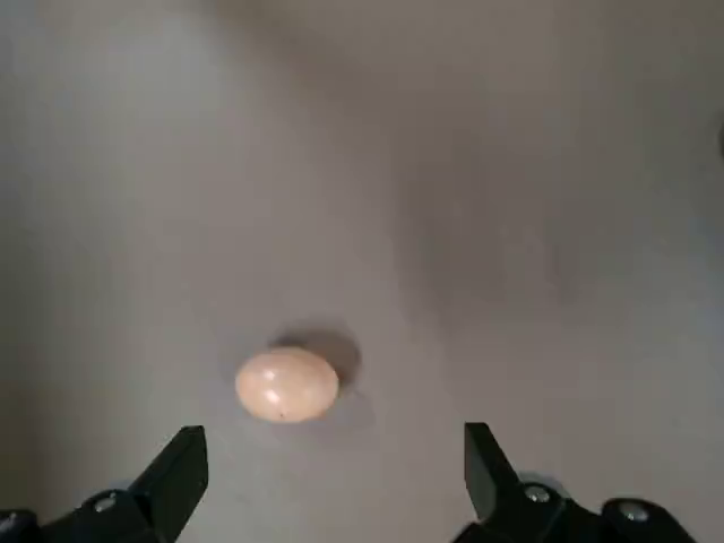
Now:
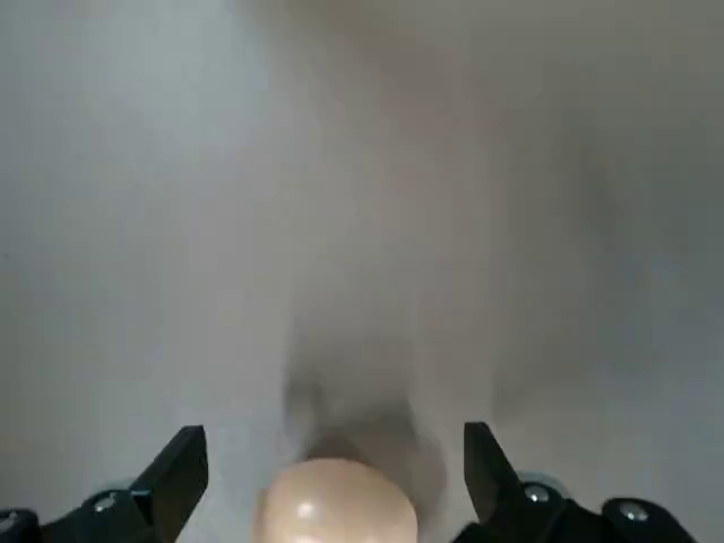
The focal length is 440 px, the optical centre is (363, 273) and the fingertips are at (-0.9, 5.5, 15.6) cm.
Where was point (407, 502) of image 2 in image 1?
[331, 368]
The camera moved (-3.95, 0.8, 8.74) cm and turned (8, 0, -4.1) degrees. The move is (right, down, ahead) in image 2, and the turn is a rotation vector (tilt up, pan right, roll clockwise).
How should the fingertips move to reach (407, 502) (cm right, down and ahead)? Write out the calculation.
Same point in image 1: (331, 368)
Lens distortion: small
With the camera's turn undone = (331, 368) rotated by (-8, 0, 4.1) degrees = (320, 432)
Shift in x = 320 - 407 = -87 px
Pixels from centre = 320 - 363 = -43 px
Depth = (focal length * move right - pixels from centre * move ahead) / shift = (440 * (-3.95) - (-43) * 8.74) / (-87) = (-1738 - (-375.82)) / (-87) = -1362.18 / (-87) = 15.7 cm
Right of the camera = (x - centre x) * depth / focal length = (407 - 363) * 15.7 / 440 = 1.6 cm
Down from the camera = (y - centre y) * depth / focal length = (502 - 273) * 15.7 / 440 = 8.2 cm
From the fingertips = (right, down, depth) - fingertips = (1.6, 8.2, 15.7) - (-0.9, 5.5, 15.6) = (2.5, 2.7, 0.1) cm
Would closing now pinch that exact spot? no
